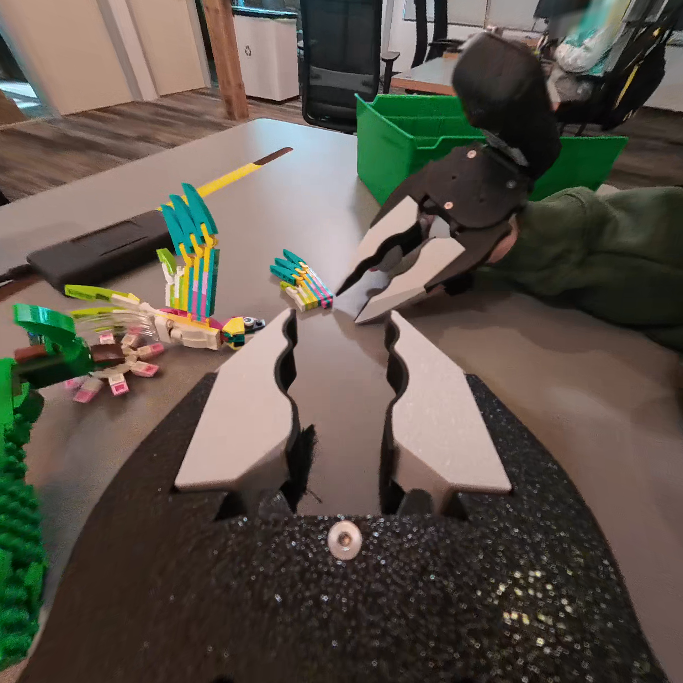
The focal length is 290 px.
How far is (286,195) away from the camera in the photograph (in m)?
0.418

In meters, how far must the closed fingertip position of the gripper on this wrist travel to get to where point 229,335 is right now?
0.106

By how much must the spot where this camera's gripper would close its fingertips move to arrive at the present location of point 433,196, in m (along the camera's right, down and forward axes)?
(0.073, -0.100, 0.075)

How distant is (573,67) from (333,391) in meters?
2.942

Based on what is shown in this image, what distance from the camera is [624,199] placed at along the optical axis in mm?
244

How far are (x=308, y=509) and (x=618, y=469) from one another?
19.8 cm

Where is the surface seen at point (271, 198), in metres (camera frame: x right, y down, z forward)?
(-0.100, -0.204, 0.410)

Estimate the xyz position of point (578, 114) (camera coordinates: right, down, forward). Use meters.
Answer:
(1.773, -1.696, 2.140)

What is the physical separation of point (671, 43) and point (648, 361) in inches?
256.25

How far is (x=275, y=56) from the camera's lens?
10.971 ft

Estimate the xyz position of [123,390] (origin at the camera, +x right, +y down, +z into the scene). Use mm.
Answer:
(-144, 33, 189)

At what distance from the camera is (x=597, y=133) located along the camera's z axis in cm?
325.5

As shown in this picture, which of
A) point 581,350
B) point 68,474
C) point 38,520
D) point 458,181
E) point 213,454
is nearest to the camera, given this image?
point 213,454

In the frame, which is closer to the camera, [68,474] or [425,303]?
[68,474]

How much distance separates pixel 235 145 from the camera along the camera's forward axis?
1.784 feet

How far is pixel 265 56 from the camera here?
3.385 meters

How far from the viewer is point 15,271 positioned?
25.1cm

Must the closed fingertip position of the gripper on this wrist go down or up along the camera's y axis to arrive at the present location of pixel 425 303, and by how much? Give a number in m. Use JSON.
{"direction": "up", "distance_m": 0.021}

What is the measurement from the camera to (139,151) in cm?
232.9

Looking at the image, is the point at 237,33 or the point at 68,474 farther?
the point at 237,33

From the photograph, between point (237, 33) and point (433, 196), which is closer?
point (433, 196)

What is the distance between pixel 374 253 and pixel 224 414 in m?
0.202

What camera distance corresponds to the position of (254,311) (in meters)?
0.258

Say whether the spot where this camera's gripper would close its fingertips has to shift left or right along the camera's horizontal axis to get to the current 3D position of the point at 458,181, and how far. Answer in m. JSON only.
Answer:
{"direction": "right", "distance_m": 0.090}

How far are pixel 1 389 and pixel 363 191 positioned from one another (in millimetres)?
443

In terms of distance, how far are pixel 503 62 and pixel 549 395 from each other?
0.686ft

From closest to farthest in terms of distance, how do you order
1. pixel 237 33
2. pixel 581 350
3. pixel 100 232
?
pixel 581 350 < pixel 100 232 < pixel 237 33
